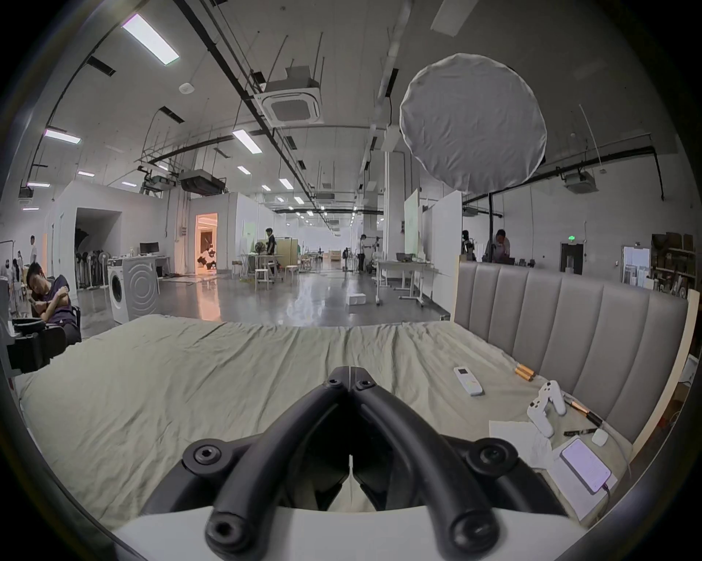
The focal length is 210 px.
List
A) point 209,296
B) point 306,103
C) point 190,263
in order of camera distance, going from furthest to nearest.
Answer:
1. point 190,263
2. point 209,296
3. point 306,103

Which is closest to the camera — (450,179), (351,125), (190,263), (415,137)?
(415,137)

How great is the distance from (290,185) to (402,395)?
8159 millimetres

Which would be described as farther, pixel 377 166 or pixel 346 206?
pixel 346 206

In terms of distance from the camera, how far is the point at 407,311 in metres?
3.09

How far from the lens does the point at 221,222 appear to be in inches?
244.95

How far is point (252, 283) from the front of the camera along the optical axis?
5175 mm

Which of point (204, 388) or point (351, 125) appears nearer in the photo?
point (204, 388)

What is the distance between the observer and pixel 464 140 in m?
0.86

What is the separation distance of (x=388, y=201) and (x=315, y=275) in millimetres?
3252

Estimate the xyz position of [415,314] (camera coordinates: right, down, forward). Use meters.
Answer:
(0.933, 0.487, 2.919)

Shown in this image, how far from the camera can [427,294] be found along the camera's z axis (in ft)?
12.35

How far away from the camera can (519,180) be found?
820 millimetres

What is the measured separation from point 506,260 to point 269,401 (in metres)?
4.02

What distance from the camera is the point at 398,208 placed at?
5.84 meters

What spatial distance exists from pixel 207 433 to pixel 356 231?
7417mm

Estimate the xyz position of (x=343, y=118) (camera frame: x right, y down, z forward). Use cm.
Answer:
(-22.0, -478.4, 489.3)

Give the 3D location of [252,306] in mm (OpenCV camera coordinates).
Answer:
(-1672, 428, 3244)

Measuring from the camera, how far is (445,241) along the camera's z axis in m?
2.98

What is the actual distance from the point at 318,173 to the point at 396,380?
8616 mm

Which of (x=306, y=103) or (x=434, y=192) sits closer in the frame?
(x=306, y=103)

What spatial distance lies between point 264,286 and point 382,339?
14.647 feet

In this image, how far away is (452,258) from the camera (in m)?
2.70
